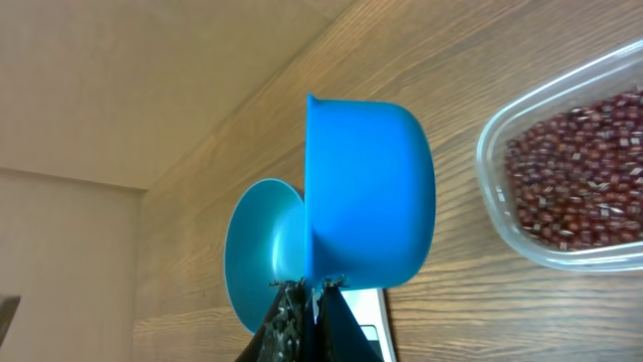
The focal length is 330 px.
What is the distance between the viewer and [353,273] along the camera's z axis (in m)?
0.102

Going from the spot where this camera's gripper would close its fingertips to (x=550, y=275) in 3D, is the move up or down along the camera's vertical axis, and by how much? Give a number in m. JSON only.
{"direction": "down", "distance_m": 0.039}

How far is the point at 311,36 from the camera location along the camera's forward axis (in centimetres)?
51.0

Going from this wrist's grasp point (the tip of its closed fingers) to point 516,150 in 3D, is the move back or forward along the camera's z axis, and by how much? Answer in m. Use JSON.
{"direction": "forward", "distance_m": 0.145}

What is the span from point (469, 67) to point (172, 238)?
73.1cm

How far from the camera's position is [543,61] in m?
0.276

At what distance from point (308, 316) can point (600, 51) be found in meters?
0.311

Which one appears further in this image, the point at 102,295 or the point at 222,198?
the point at 102,295

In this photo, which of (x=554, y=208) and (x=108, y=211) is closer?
(x=554, y=208)

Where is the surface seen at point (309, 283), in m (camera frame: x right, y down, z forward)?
(-0.002, 0.028, 0.088)

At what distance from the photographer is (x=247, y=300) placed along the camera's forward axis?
38.7cm

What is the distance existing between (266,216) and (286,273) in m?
0.076

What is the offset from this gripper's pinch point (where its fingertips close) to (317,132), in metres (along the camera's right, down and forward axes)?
(0.000, -0.050, 0.009)

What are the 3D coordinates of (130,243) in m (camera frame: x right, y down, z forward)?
(-0.530, 0.181, 0.910)

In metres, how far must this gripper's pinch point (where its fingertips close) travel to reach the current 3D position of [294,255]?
0.323

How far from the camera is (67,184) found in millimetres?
838

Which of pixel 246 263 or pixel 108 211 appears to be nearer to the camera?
pixel 246 263

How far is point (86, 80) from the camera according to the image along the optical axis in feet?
1.770

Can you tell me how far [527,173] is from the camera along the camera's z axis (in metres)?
0.230

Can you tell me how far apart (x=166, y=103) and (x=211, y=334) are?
43.9 cm

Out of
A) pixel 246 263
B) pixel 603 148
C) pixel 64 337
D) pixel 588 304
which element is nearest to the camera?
pixel 603 148

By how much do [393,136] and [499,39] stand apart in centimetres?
27.4

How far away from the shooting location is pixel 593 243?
0.637 feet

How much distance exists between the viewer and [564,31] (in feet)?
0.882

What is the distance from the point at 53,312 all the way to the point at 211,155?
1.793 ft

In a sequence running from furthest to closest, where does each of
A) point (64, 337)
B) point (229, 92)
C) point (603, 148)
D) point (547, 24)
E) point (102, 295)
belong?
point (102, 295) > point (64, 337) > point (229, 92) > point (547, 24) > point (603, 148)

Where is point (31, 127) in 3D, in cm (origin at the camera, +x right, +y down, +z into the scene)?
(-56.3, -10.2, 63.3)
